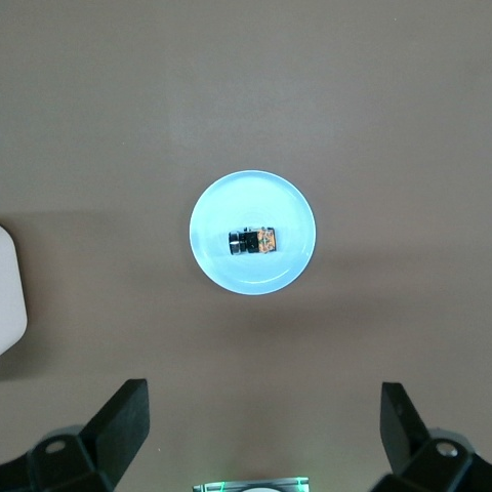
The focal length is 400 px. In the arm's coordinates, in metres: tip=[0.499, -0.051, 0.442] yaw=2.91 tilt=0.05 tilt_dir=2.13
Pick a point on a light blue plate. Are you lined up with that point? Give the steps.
Light blue plate: pixel (247, 199)
Spot straight below the gripper: (274, 246)
Error right in the picture ~ -0.039 m
Error up in the picture ~ 0.068 m
Picture right, in the arm's axes = (cos(yaw), sin(yaw)) = (cos(2.91), sin(2.91)) = (-0.973, 0.230)
Picture up, in the arm's axes = (-sin(yaw), cos(yaw)) = (-0.230, -0.973)
Move = error right * picture right + error up * picture up = -0.039 * (-0.973, 0.230) + 0.068 * (-0.230, -0.973) = (0.022, -0.075) m
New position = tip + move = (0.499, -0.051) + (0.022, -0.075) = (0.521, -0.126) m
Distance to move = sqrt(0.022**2 + (-0.075)**2) = 0.078 m
Lined up (within 0.02 m)? 0.078 >= 0.02, so no
